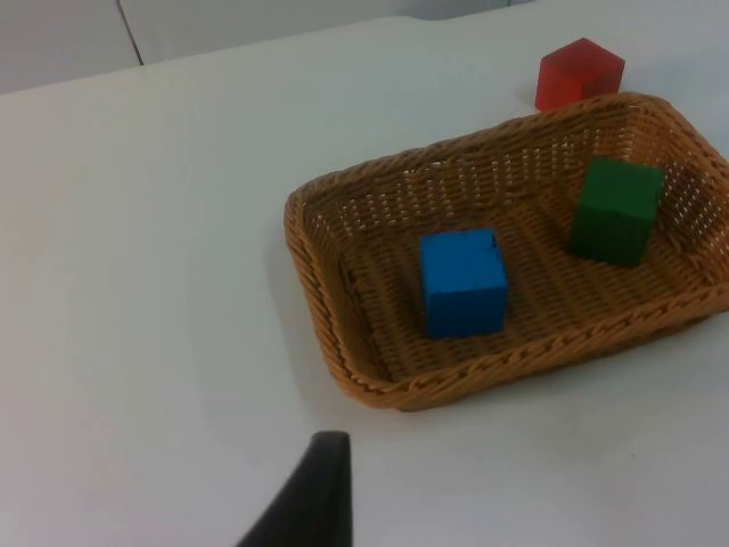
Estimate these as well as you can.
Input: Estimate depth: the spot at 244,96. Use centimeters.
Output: Looks like 67.4 cm.
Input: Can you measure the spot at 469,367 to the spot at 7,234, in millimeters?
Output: Around 409 mm.
